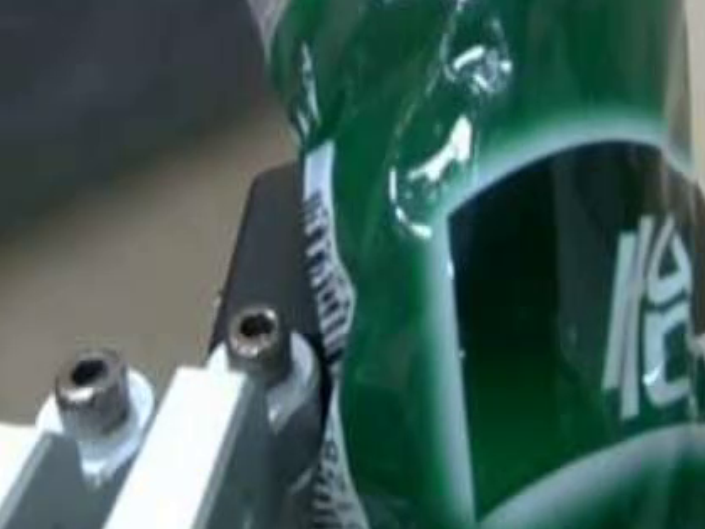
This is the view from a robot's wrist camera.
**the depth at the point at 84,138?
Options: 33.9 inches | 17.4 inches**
33.9 inches

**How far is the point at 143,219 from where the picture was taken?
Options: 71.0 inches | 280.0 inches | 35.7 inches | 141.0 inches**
35.7 inches

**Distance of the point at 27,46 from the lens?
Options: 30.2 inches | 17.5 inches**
30.2 inches

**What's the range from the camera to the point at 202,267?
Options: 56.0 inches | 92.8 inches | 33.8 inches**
33.8 inches

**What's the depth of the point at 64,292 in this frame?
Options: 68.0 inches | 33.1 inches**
33.1 inches

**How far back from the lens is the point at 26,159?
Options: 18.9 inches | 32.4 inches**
32.4 inches

